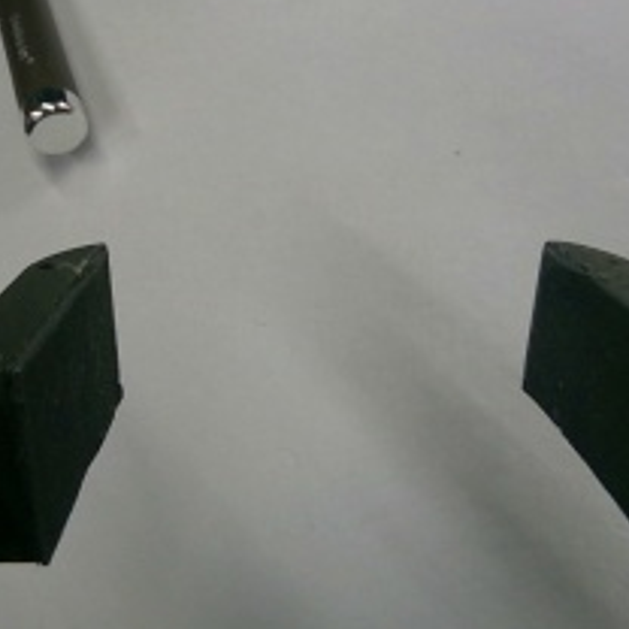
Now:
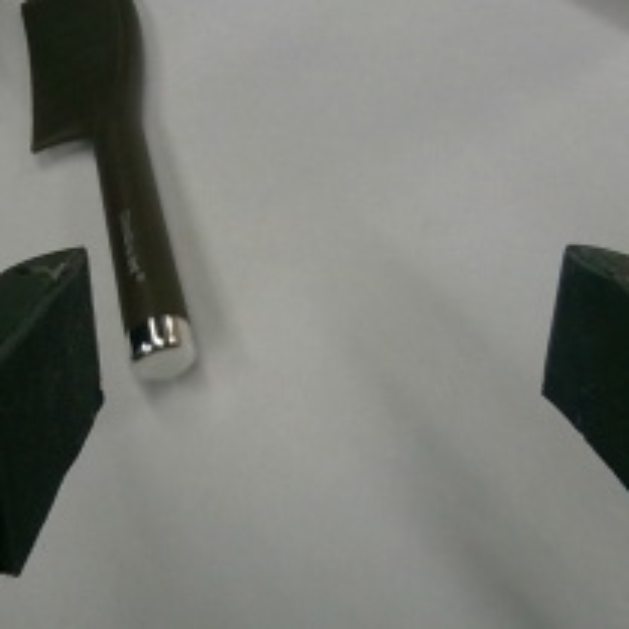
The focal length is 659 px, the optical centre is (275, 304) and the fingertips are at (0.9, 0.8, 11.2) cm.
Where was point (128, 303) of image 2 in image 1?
[21, 82]
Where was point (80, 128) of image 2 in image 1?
out of view
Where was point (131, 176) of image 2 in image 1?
out of view
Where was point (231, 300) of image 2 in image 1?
[124, 92]
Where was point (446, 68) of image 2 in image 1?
out of view
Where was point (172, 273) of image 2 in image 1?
[62, 60]
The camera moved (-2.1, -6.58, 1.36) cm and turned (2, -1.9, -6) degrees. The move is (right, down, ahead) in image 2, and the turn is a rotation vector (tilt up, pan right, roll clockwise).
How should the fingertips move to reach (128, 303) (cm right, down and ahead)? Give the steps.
Same point in image 1: (21, 82)
Lens distortion: small
With the camera's turn undone = (21, 82) rotated by (-2, 1.9, 6) degrees = (71, 86)
Disparity in y = 86 - 303 = -217 px
Pixels from centre = 86 - 304 = -218 px
Depth = (focal length * move down - pixels from centre * move ahead) / disparity = (659 * (-6.58) - (-218) * 1.36) / (-217) = (-4336.22 - (-296.48)) / (-217) = -4039.74 / (-217) = 18.6 cm
Right of the camera = (x - centre x) * depth / focal length = (128 - 275) * 18.6 / 659 = -4.1 cm
Down from the camera = (y - centre y) * depth / focal length = (303 - 304) * 18.6 / 659 = 0.0 cm
From the fingertips = (right, down, depth) - fingertips = (-4.1, 0.0, 18.6) - (0.9, 0.8, 11.2) = (-5.0, -0.8, 7.4) cm
Is that point where the fingertips would close? no
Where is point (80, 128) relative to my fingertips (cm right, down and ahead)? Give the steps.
Same point in image 1: out of view, so can't triangulate
Depth by eye ~ 24.3 cm
Right of the camera = (x - centre x) * depth / focal length = (80 - 275) * 24.3 / 659 = -7.2 cm
Down from the camera = (y - centre y) * depth / focal length = (128 - 304) * 24.3 / 659 = -6.5 cm
From the fingertips = (right, down, depth) - fingertips = (-7.2, -6.5, 24.3) - (0.9, 0.8, 11.2) = (-8.1, -7.3, 13.1) cm
Is that point where the fingertips would close? no
